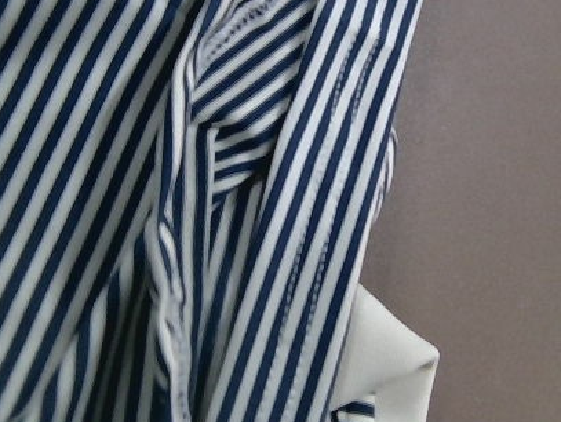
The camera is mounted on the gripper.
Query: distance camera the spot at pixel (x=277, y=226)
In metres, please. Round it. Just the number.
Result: 0.17
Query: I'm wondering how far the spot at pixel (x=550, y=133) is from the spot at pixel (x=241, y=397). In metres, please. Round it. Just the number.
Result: 0.16
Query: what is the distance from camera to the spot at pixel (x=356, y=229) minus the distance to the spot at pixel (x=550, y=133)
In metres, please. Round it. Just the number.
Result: -0.06
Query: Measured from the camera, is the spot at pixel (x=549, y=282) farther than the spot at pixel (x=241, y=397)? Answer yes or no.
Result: Yes
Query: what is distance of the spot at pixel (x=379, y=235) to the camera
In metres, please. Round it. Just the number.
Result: 0.20
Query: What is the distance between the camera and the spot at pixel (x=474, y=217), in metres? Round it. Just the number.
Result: 0.22
